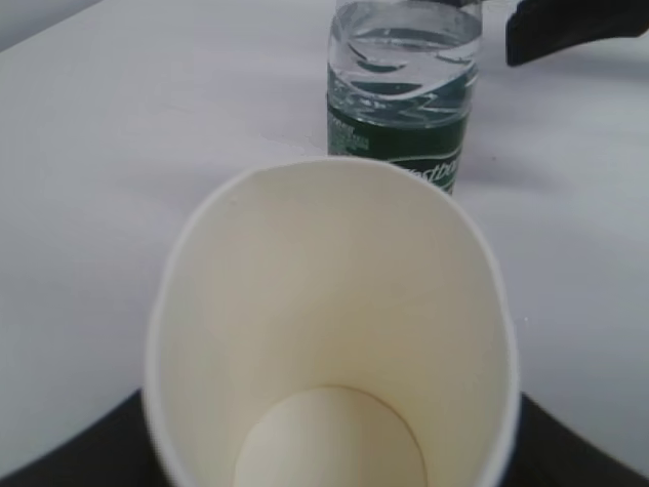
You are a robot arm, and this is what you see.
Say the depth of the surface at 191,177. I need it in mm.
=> Approx. 308 millimeters
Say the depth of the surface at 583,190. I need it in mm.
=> Approx. 294 millimeters
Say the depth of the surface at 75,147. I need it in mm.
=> Approx. 335 millimeters
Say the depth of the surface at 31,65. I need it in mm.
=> Approx. 434 millimeters
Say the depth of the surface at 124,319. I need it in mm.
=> Approx. 227 millimeters
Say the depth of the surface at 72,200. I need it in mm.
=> Approx. 292 millimeters
